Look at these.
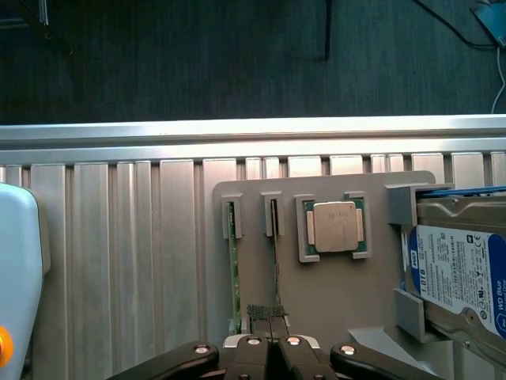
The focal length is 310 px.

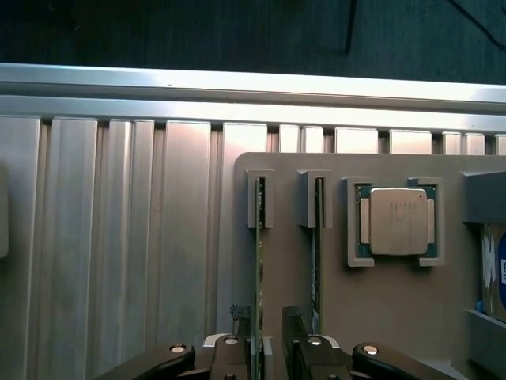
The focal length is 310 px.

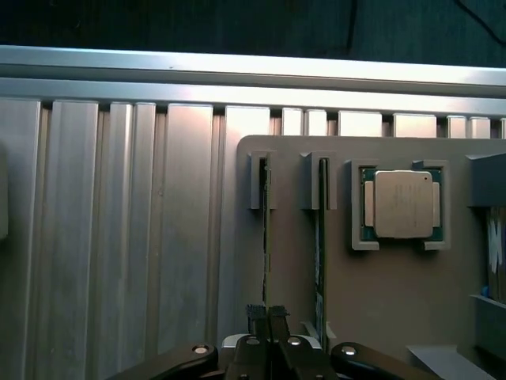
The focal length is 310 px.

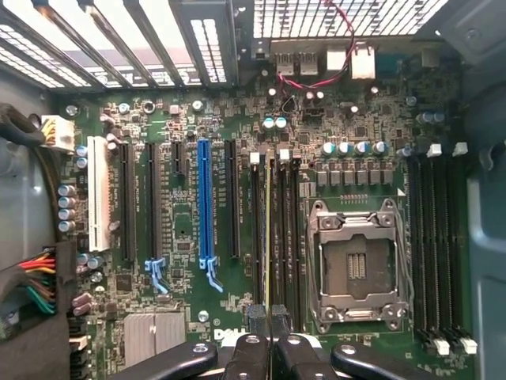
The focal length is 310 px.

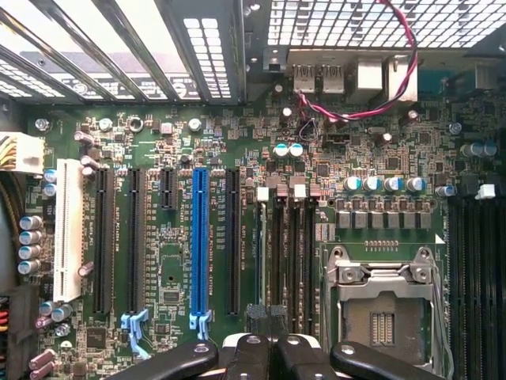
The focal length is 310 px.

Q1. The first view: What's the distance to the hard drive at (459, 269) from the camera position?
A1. 20.7cm

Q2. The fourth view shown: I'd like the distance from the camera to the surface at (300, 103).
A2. 24.8cm

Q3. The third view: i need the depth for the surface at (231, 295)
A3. 21.0cm

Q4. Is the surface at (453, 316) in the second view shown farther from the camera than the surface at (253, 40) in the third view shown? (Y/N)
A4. N

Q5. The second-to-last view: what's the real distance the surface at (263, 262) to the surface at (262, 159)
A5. 7.9cm

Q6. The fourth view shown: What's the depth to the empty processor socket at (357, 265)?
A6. 24.3cm

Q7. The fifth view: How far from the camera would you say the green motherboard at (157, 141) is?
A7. 20.3cm

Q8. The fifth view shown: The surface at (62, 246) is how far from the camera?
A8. 18.7cm

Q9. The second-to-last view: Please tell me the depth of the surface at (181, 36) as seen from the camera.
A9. 16.8cm

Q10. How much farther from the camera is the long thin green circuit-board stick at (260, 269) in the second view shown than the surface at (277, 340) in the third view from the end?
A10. 9.2cm

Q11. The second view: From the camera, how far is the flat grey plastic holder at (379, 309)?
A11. 21.0cm

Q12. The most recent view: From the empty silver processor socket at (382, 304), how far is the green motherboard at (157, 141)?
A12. 17.8cm

